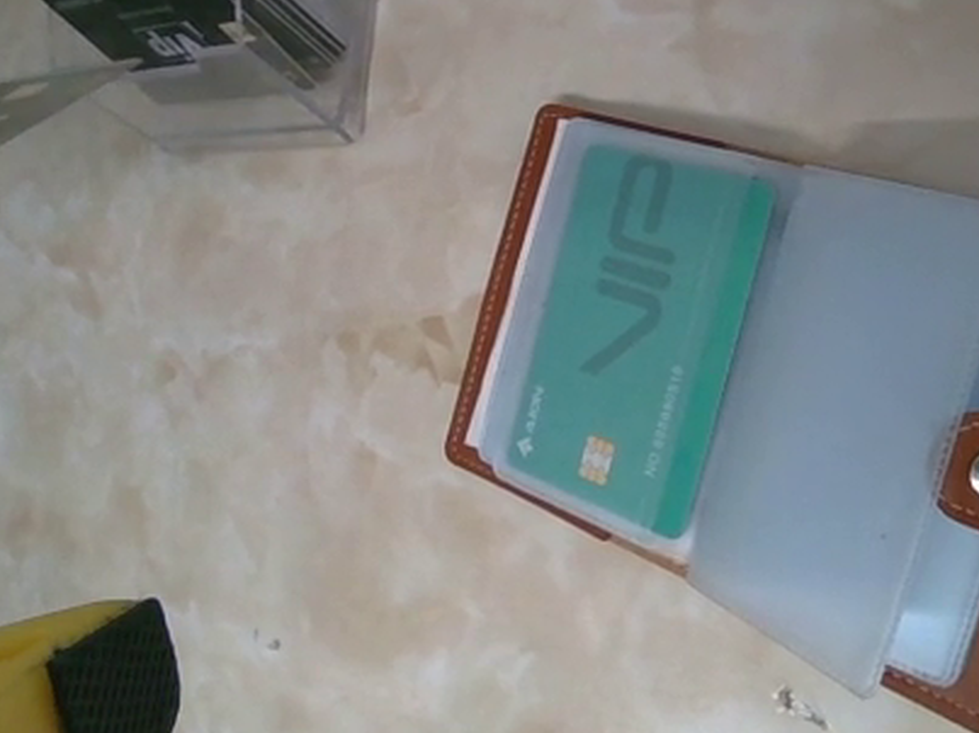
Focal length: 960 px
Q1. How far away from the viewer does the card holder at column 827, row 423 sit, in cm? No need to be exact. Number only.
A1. 20

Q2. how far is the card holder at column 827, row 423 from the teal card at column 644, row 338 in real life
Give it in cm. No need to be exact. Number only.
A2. 5

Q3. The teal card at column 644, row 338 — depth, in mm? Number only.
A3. 230

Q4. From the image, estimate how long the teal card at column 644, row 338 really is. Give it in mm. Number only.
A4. 87

